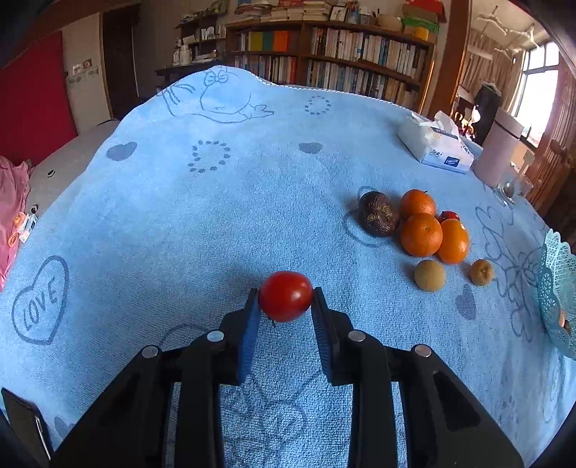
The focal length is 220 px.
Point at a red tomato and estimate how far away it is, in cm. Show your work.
Location: (284, 298)
Opposite edges: (266, 314), (304, 276)
Size in pixels = √((304 - 266)² + (314 - 276)²) = 54 px
Physical size ≈ 2.9 cm
Distance = focal length × physical size / size in pixels = 220 × 2.9 / 54 = 11.8 cm
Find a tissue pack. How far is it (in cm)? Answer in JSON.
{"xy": [435, 143], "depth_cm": 25.9}
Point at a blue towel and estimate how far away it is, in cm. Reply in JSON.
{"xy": [233, 179], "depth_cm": 21.3}
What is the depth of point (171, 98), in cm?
23.3
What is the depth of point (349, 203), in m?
0.206
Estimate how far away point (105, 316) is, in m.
0.108
